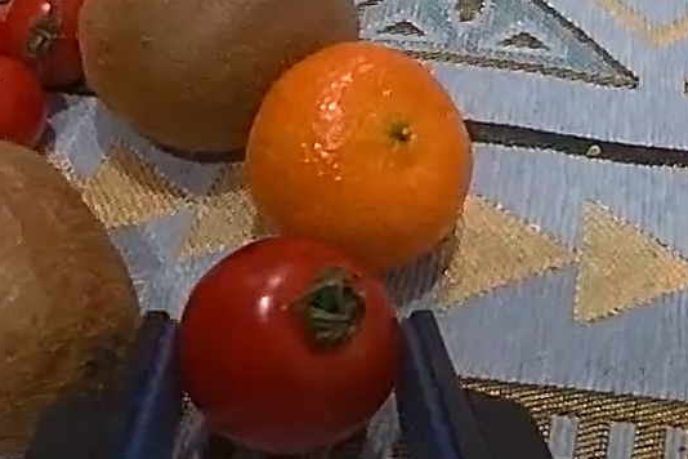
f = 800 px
1. From the red tomato near [286, 343], in which camera directions and by how much does the large orange near [358, 145] lie? Left/right, up/down, forward/back please.
1.2 centimetres to the right, 2.8 centimetres up and 2.3 centimetres forward
2. Is the red tomato near [286, 343] too wide for a 2 centimetres grip? Reply YES or NO.
YES
